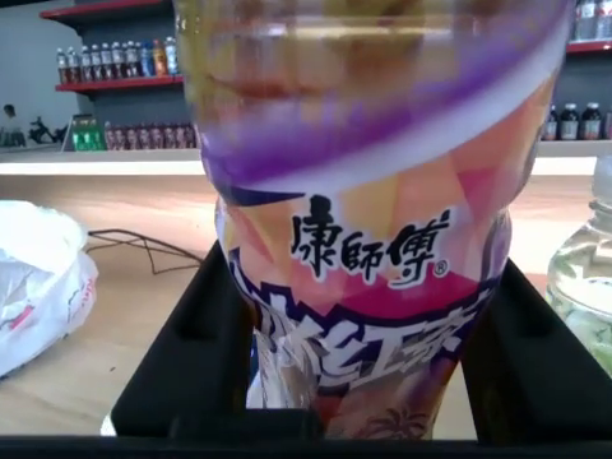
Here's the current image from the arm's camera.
By what amount is the spot at 23,166 deeper than the spot at 298,273?
[1] 63 centimeters [2] 106 centimeters [3] 179 centimeters

1

Determine whether the spot at 124,269 is positioned at a distance of less than 40 centimeters from the camera.
[1] No [2] Yes

1

I'd like the distance from the camera to the spot at 330,318.
[1] 7 centimeters [2] 11 centimeters

1

